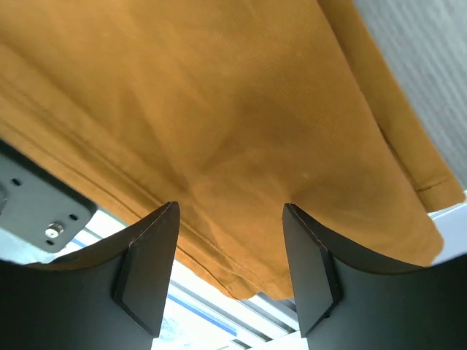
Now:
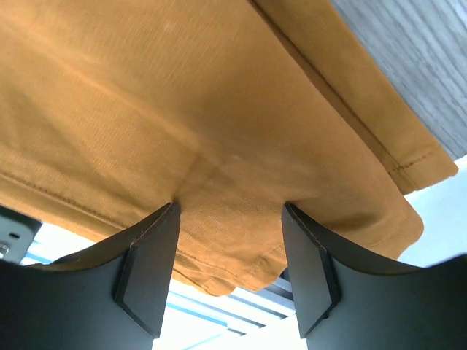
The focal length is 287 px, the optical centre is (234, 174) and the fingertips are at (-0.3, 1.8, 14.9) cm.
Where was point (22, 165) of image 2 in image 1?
[116, 151]
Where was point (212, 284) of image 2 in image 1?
[236, 286]
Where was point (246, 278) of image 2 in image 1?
[270, 286]
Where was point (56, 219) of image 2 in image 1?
[115, 205]
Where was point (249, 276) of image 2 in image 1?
[274, 286]
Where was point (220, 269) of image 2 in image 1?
[250, 272]
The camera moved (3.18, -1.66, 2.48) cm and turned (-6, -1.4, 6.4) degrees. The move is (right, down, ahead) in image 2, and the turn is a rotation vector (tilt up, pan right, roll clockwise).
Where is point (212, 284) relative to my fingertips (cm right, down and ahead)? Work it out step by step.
Match in image 1: (236, 286)
Lens distortion: small
Corrected for the turn = (236, 286) rotated by (6, 1.4, -6.4) degrees = (253, 251)
Shift in x = 253 - 212 = 41 px
Pixels from centre = 253 - 234 = 19 px
Depth = (focal length × move right - pixels from centre × move ahead) / shift = (287 × 3.18 - 19 × 2.48) / 41 = (912.66 - 47.12) / 41 = 865.54 / 41 = 21.1 cm
Right of the camera = (x - centre x) × depth / focal length = (212 - 234) × 21.1 / 287 = -1.6 cm
Down from the camera = (y - centre y) × depth / focal length = (284 - 174) × 21.1 / 287 = 8.1 cm
From the fingertips = (right, down, depth) - fingertips = (-1.6, 8.1, 21.1) - (-0.3, 1.8, 14.9) = (-1.3, 6.3, 6.2) cm
Between the fingers? no
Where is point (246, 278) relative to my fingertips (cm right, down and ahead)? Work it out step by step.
Match in image 1: (270, 286)
Lens distortion: small
Corrected for the turn = (270, 286) rotated by (6, 1.4, -6.4) degrees = (286, 248)
Shift in x = 286 - 246 = 40 px
Pixels from centre = 286 - 234 = 52 px
Depth = (focal length × move right - pixels from centre × move ahead) / shift = (287 × 3.18 - 52 × 2.48) / 40 = (912.66 - 128.96) / 40 = 783.7 / 40 = 19.6 cm
Right of the camera = (x - centre x) × depth / focal length = (246 - 234) × 19.6 / 287 = 0.8 cm
Down from the camera = (y - centre y) × depth / focal length = (278 - 174) × 19.6 / 287 = 7.1 cm
From the fingertips = (right, down, depth) - fingertips = (0.8, 7.1, 19.6) - (-0.3, 1.8, 14.9) = (1.1, 5.3, 4.7) cm
Between the fingers? no
